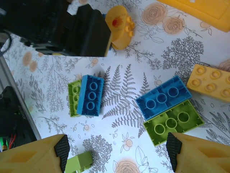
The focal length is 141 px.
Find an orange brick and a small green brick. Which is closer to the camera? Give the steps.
Orange brick: pixel (210, 82), depth ~ 16.1 cm
Small green brick: pixel (79, 162), depth ~ 20.5 cm
Compare the depths: 16.1 < 20.5
Answer: orange brick
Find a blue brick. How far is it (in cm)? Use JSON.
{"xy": [163, 97], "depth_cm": 18.2}
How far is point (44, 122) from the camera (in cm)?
29.6
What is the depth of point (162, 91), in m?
0.185
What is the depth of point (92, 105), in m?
0.229
